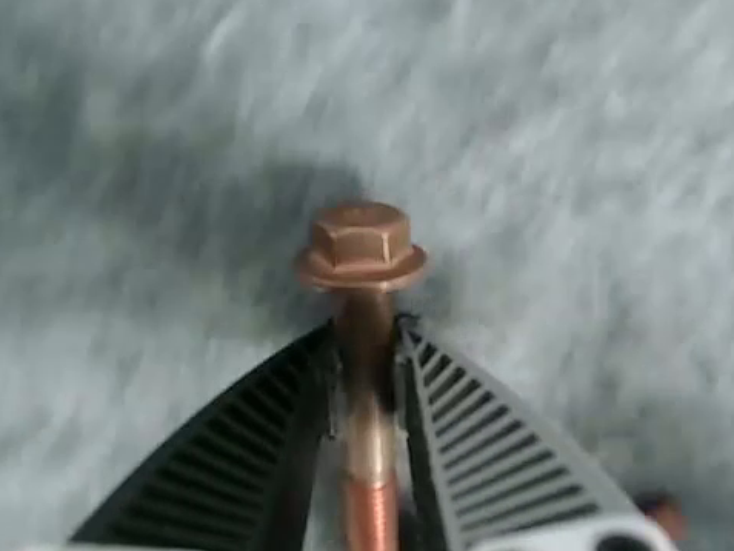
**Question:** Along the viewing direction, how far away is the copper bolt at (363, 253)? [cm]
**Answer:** 12.3 centimeters

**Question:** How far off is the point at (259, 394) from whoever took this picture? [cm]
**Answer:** 11.3 centimeters

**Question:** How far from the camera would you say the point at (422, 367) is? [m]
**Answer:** 0.122 meters

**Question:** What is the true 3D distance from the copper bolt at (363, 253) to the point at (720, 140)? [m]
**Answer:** 0.079 meters

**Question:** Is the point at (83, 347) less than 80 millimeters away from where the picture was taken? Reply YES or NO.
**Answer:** NO

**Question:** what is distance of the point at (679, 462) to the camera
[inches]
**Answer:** 6.5 inches

